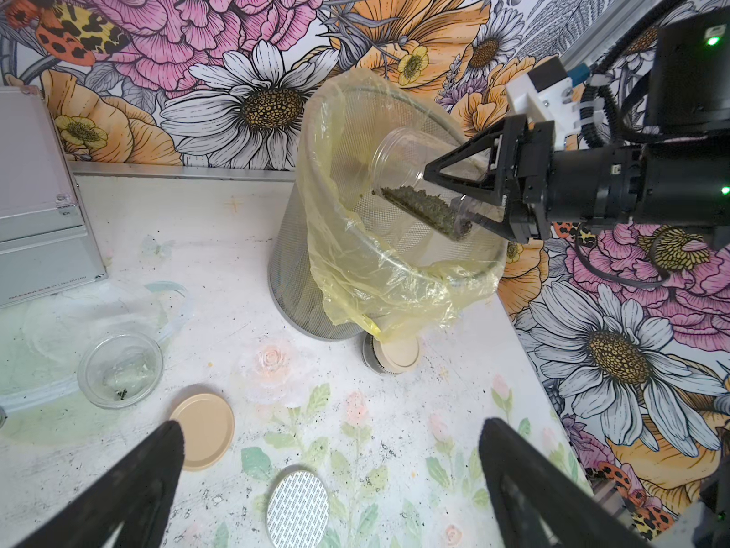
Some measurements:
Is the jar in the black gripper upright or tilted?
The jar is tilted on its side.
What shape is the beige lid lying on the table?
The beige lid is round.
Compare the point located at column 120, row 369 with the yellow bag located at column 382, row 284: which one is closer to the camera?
The yellow bag
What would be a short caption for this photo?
Robot gripper tipping a jar over a lined bin
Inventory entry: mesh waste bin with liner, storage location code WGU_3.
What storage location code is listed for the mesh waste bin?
The listed storage location code is WGU_3.
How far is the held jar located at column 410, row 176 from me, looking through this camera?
0.363 metres
